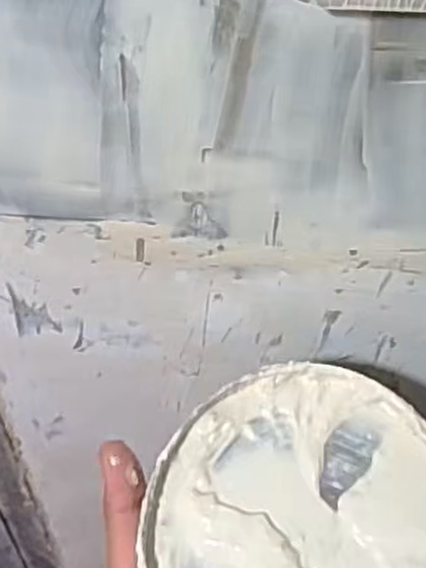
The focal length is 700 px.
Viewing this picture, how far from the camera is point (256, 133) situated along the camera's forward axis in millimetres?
332

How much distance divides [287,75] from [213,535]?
0.22m

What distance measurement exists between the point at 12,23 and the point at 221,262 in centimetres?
17.0

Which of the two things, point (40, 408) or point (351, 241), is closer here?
point (351, 241)

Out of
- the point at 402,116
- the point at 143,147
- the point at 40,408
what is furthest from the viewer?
the point at 40,408

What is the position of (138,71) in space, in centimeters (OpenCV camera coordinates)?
(-3.5, -9.7, 31.3)

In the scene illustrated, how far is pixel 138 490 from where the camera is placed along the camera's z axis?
366 millimetres

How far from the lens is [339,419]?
38.9 centimetres

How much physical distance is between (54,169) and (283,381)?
0.17 m

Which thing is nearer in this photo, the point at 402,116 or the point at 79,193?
the point at 402,116

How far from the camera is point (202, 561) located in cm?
36.2

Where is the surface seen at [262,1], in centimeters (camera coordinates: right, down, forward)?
(2.0, -11.9, 27.8)

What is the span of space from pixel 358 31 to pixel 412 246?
136 mm

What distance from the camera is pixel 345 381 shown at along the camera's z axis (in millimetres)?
393

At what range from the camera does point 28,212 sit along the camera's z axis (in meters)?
0.39

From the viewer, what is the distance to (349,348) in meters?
0.44

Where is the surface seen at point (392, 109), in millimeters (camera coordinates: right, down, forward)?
(83, -80, 310)

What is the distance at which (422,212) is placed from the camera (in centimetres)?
35.8

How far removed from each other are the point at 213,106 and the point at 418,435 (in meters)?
0.20

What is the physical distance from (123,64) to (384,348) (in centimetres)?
24.1

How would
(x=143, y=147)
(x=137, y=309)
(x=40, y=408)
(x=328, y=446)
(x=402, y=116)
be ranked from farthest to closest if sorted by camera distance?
1. (x=40, y=408)
2. (x=137, y=309)
3. (x=328, y=446)
4. (x=143, y=147)
5. (x=402, y=116)

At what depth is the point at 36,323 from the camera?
460 millimetres
